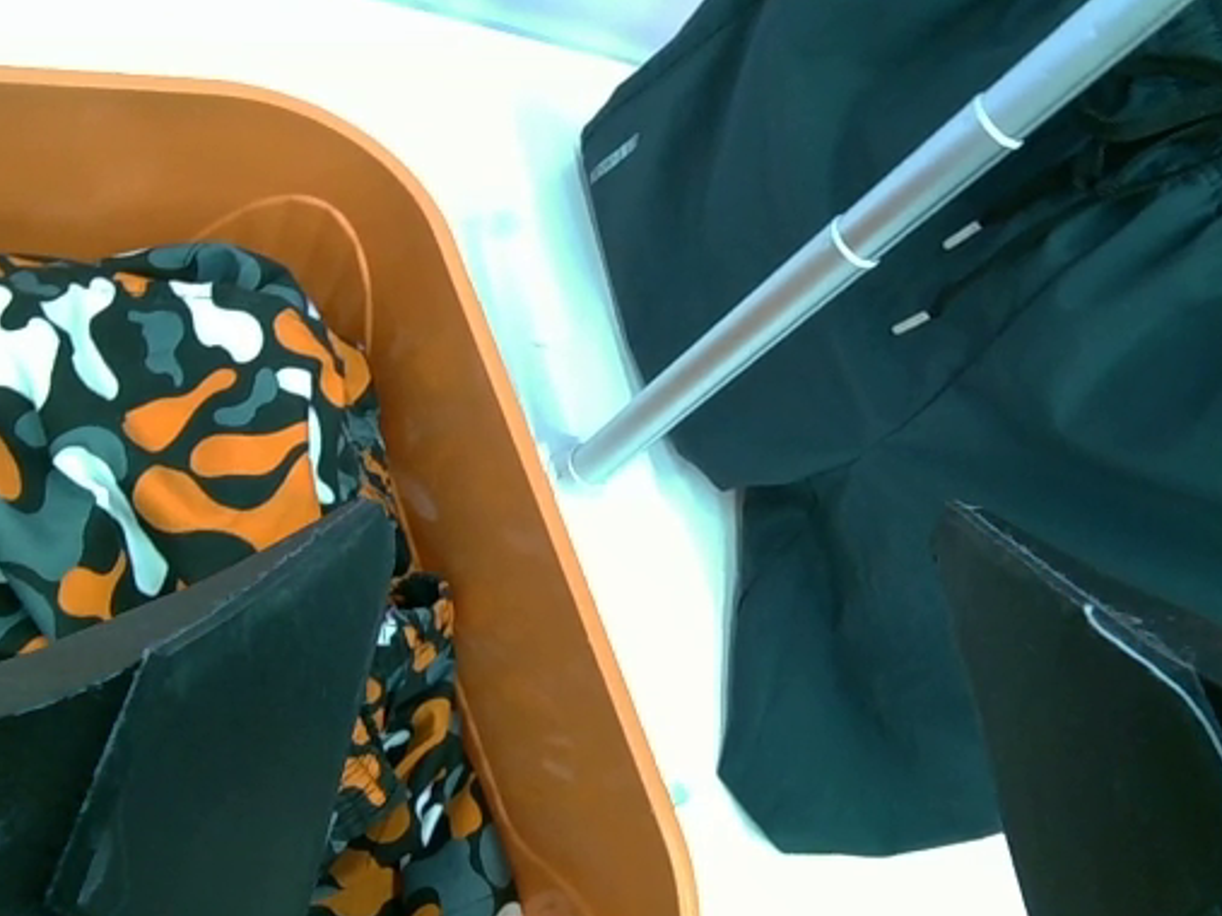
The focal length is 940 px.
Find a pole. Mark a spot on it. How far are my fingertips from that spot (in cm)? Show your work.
Where the fingertips would meet: at (666, 528), depth ~ 14.9 cm
Pole: at (753, 319), depth ~ 39.5 cm
Ahead = object depth - fingertip depth = 39.5 - 14.9 = 24.6 cm
Right of the fingertips ~ 3.3 cm
Down from the fingertips ~ -5.6 cm
Straight-line distance = sqrt(ahead**2 + right**2 + down**2) = sqrt(24.6**2 + 3.3**2 + (-5.6)**2) = 25.4 cm
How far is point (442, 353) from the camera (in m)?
0.376
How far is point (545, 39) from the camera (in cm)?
72.9
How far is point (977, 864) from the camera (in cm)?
56.6
